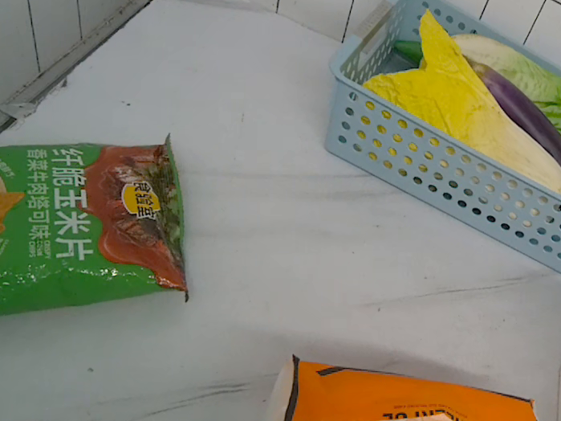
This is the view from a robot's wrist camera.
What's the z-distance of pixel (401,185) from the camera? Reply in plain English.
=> It's roughly 484 mm from the lens.
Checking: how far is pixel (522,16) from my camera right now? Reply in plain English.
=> The camera is 543 mm from pixel (522,16).
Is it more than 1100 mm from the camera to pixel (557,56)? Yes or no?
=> No
